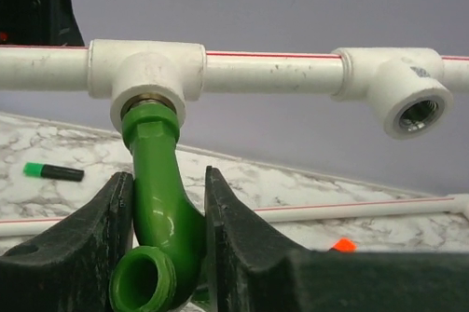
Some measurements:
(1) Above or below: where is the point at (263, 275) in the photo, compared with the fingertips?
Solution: below
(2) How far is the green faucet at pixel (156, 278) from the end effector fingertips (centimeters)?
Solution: 4.7
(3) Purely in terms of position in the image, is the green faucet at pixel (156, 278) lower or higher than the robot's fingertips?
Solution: lower
